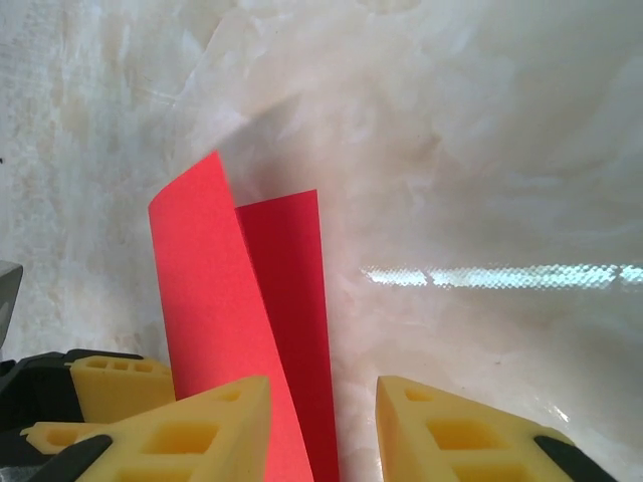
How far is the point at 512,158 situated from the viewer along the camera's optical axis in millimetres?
107

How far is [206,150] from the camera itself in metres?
0.203

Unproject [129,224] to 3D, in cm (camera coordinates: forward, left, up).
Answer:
(27.0, 13.2, 1.4)

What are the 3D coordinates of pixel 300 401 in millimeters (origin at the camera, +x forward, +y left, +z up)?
(162, 9, -64)

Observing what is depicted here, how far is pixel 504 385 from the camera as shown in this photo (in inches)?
4.34

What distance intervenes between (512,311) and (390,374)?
0.154 feet

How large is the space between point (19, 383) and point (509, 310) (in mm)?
209

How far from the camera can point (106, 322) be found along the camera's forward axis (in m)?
0.302

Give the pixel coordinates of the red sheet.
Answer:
[201,291]

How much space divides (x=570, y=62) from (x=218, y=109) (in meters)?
0.151

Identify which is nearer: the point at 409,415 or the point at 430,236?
the point at 409,415

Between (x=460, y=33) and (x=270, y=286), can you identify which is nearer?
(x=460, y=33)

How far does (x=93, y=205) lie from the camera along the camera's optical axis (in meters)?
0.313

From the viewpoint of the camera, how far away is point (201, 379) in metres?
0.166

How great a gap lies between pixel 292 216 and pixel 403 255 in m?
0.053

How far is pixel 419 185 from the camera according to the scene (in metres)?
0.126

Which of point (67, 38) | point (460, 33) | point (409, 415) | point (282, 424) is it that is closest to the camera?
point (409, 415)

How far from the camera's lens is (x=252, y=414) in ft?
0.243
